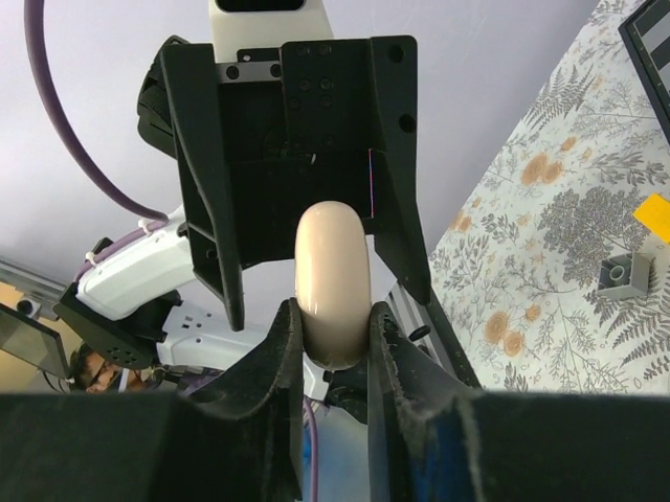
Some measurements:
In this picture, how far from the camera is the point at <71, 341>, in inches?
30.3 in

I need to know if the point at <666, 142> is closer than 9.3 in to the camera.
no

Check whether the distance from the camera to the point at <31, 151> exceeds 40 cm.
yes

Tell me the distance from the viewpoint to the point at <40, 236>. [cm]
77.0 cm

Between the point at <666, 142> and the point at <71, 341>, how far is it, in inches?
34.4 in

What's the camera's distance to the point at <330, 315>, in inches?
5.1 in

